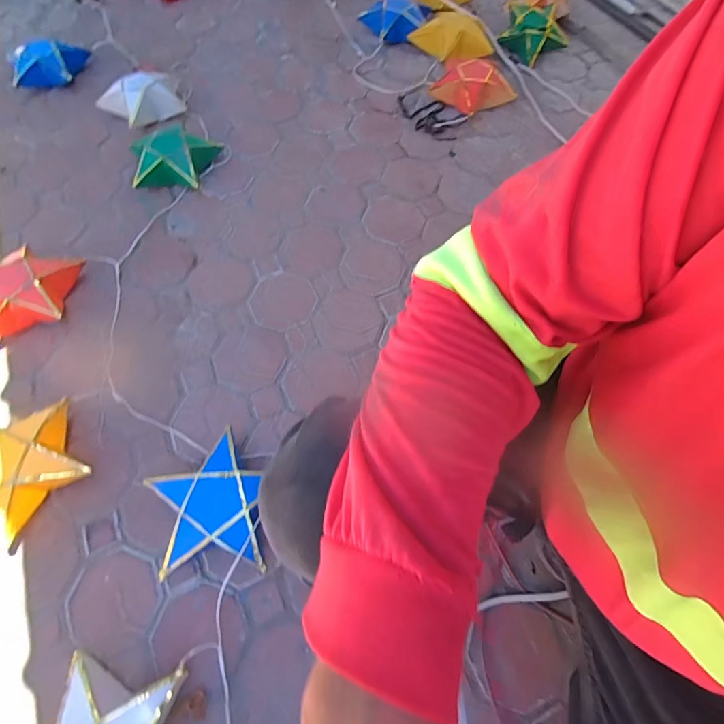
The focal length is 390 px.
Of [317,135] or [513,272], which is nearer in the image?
[513,272]

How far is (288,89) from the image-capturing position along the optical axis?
1.250 metres

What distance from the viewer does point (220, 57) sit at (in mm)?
1281

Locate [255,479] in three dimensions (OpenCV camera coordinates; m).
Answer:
(-0.182, 0.202, 0.680)

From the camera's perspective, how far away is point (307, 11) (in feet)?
4.619

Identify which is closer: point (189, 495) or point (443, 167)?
point (189, 495)

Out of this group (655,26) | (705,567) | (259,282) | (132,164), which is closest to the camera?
(705,567)

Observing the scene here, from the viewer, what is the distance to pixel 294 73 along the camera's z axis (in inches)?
50.20

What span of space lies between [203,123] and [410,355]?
131.9 cm

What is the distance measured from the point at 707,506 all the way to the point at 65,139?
1647 millimetres

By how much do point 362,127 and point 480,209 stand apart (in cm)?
112.1

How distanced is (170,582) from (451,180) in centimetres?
115.5

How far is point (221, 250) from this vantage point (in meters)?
1.004

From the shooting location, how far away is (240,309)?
0.951 metres

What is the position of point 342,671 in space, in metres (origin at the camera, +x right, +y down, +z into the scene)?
(-0.007, 0.114, 0.146)

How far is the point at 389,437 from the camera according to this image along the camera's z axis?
0.676ft

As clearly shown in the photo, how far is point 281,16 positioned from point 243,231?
955 mm

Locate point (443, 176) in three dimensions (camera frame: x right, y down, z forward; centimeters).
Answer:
(23.1, -52.8, 110.1)

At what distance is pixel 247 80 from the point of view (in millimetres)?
1277

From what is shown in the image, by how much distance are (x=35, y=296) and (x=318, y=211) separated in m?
0.667

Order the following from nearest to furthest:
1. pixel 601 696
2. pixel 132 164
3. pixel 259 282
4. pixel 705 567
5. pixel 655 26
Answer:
pixel 705 567 < pixel 601 696 < pixel 259 282 < pixel 132 164 < pixel 655 26

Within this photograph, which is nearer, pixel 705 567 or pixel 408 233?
pixel 705 567

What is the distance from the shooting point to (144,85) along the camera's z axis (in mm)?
1122
